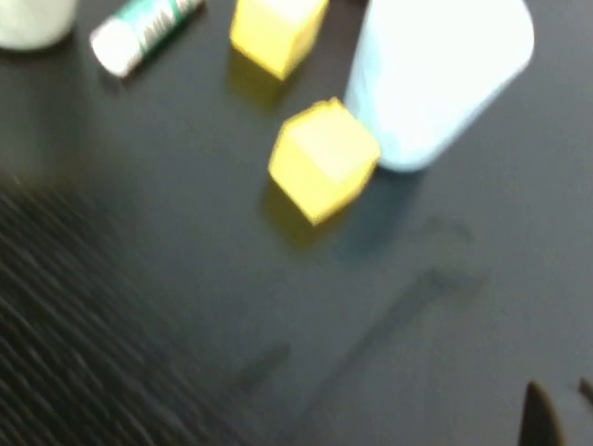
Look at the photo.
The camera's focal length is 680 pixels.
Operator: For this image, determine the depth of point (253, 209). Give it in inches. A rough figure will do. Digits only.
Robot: 14
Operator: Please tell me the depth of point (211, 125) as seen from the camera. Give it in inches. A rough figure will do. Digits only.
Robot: 15
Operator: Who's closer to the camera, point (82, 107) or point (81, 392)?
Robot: point (81, 392)
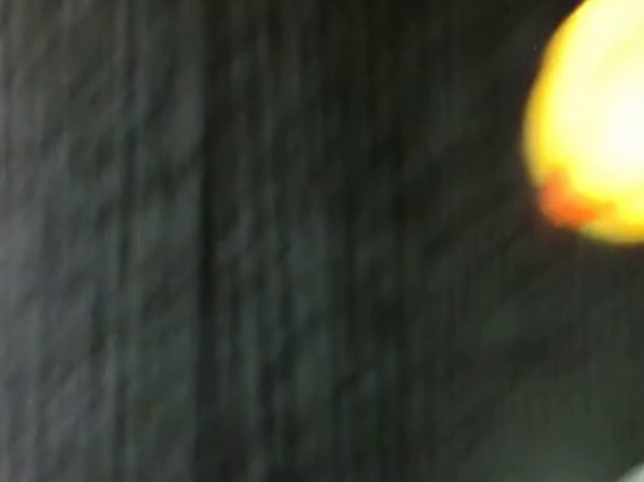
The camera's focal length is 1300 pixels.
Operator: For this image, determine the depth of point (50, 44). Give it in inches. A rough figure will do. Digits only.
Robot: 12
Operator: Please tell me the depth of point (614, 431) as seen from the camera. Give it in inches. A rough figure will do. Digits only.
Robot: 12
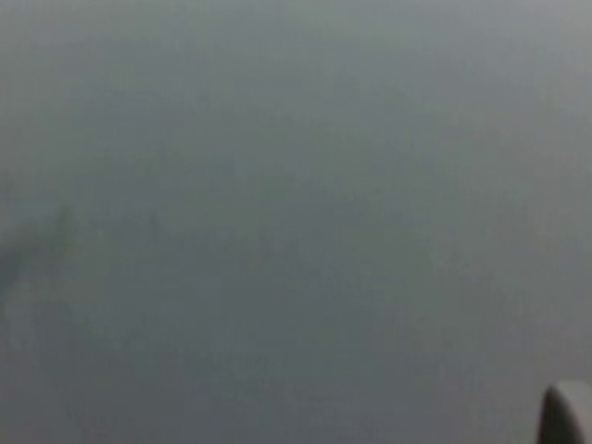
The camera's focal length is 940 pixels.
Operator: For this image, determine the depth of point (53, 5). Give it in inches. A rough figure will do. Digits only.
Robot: 16
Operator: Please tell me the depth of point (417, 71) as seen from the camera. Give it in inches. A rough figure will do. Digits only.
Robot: 16
